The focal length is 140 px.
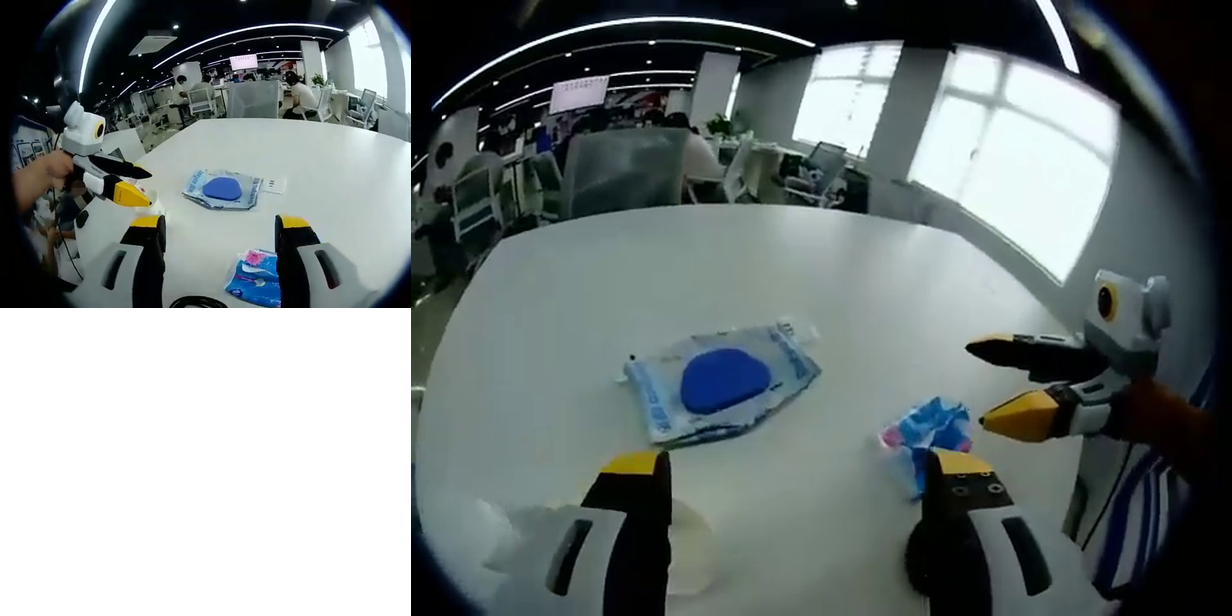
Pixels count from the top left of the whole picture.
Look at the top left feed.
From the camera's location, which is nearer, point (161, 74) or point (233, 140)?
point (233, 140)

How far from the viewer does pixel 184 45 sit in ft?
10.80

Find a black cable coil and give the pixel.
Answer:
[193,301]

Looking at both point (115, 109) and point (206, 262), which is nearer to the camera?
point (206, 262)

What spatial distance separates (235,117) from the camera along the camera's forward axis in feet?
3.51

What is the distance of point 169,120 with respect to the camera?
14.661ft

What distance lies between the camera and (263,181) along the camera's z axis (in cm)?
38.7

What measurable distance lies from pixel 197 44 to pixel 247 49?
7.078 feet

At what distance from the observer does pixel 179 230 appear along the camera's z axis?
29.7 centimetres

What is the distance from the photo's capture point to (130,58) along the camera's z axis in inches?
109.63

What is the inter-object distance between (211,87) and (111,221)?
313.3 centimetres

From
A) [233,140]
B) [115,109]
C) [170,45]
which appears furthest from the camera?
[115,109]

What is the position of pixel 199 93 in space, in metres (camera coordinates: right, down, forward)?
(-0.375, -1.384, 2.745)

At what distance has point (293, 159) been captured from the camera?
0.44 metres

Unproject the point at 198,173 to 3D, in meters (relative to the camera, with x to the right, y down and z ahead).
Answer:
(-0.058, 0.052, 0.442)

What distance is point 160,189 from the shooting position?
45.1 centimetres

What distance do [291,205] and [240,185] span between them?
0.15 m

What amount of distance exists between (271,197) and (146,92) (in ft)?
19.80
